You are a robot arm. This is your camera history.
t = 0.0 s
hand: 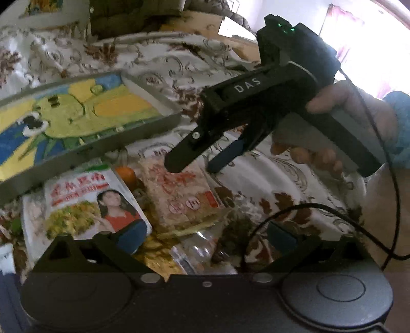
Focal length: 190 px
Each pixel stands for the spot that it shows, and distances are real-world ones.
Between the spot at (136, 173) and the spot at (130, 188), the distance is 0.037 meters.
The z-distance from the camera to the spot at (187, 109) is 0.369 meters.
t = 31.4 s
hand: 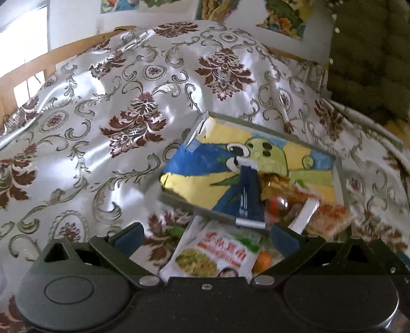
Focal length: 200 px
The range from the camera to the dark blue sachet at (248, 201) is 0.314 meters.
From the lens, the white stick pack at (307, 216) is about 0.291 meters away.
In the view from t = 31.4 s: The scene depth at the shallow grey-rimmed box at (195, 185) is 0.361 meters.
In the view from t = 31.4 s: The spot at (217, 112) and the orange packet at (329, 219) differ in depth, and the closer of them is the orange packet at (329, 219).
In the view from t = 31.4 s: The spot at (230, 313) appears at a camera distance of 0.043 meters.
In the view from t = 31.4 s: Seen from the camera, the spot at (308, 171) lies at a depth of 0.417 meters.
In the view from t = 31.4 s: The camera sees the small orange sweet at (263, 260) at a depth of 0.256 meters.
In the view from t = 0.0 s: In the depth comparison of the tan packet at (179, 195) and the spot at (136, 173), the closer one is the tan packet at (179, 195).
